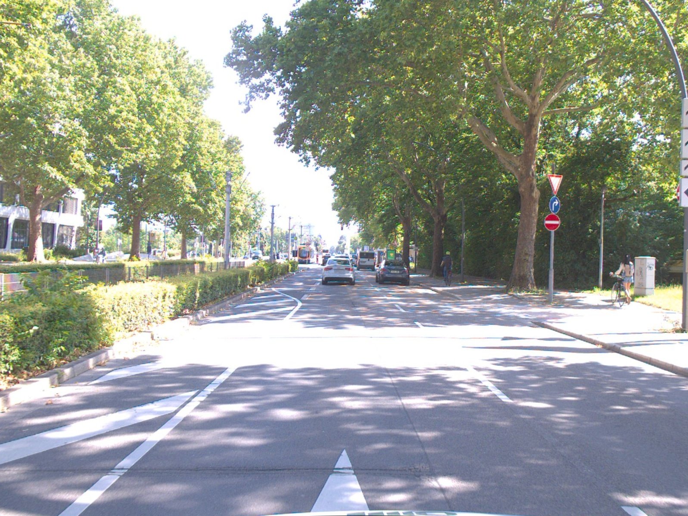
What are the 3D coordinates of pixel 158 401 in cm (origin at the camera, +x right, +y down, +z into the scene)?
(-197, 145, 746)

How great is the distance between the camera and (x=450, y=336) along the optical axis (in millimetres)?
14245

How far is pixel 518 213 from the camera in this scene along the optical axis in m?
36.6

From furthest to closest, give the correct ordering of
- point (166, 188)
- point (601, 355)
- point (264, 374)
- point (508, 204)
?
point (166, 188) > point (508, 204) > point (601, 355) > point (264, 374)

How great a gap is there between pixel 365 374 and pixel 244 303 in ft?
46.8

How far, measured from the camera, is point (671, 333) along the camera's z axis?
14.8 metres

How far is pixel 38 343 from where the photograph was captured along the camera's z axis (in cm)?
861

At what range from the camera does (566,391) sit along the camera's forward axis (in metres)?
8.44

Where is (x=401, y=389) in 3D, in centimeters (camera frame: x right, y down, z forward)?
(68, 147, 813)

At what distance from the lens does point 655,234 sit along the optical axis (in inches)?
1315

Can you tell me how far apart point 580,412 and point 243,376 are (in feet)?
13.5

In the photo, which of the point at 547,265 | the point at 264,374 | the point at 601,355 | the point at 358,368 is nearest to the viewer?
the point at 264,374

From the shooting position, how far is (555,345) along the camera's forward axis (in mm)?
13271

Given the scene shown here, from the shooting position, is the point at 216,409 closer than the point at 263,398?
Yes

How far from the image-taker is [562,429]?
6.40 meters

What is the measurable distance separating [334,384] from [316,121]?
2423 cm

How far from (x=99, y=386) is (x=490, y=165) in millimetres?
33693

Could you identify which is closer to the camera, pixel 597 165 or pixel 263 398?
pixel 263 398

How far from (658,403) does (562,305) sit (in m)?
17.0

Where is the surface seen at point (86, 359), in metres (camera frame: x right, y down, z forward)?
(-3.55, 1.34, 9.72)

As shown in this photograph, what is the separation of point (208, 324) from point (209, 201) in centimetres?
6466

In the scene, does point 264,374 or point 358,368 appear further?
point 358,368

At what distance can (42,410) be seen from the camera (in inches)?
283
